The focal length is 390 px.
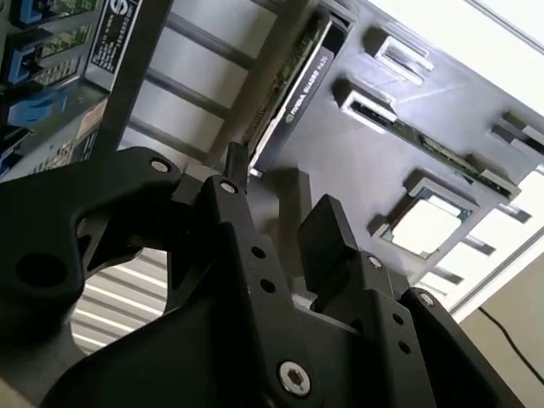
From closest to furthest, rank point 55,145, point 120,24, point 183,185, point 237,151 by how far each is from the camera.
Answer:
point 183,185
point 237,151
point 55,145
point 120,24

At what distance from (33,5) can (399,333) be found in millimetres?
133

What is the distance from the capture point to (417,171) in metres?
0.293

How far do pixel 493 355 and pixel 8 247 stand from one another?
2151 millimetres

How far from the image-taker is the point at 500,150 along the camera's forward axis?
11.10 inches

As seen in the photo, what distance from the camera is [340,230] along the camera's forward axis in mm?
133

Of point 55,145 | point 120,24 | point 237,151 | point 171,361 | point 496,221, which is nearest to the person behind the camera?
point 171,361

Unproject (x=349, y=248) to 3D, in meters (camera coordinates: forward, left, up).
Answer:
(0.127, -0.025, -0.014)

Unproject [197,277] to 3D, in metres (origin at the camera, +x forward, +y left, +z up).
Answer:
(0.096, 0.018, -0.018)

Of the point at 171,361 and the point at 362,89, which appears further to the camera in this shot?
the point at 362,89

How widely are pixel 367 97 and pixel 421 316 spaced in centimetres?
17.0

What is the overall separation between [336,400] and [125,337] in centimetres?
3.8

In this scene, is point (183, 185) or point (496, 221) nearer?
point (183, 185)

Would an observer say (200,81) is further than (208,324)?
Yes

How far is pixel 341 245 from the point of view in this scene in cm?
12.8

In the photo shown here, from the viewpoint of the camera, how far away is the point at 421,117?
271 mm

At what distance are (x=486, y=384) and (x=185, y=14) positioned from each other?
24.8 cm

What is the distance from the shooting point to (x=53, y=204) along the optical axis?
0.076m

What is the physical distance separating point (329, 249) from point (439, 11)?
0.630ft

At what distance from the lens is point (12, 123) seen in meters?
0.136

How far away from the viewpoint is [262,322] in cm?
6.9

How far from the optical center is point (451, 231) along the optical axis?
304mm

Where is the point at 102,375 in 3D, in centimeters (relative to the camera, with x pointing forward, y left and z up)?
(5.6, 2.4, -2.5)
